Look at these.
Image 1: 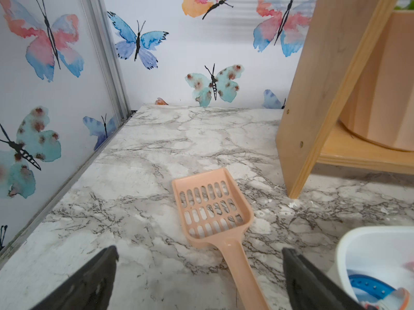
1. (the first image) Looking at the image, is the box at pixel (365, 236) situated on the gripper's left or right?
Right
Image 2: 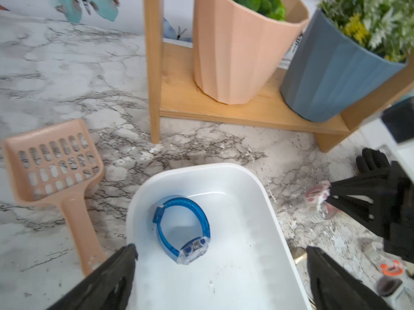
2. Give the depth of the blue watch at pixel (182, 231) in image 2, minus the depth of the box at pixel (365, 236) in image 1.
8.9 cm
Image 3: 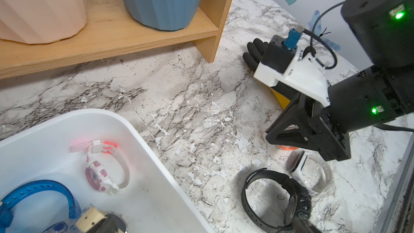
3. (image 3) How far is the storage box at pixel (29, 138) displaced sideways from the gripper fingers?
Left 16.3 cm
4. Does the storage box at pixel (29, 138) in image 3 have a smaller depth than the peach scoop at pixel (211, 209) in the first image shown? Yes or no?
Yes
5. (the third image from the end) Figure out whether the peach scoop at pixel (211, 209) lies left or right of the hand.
Right
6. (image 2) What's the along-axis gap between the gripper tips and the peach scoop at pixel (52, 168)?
Roughly 14.0 cm
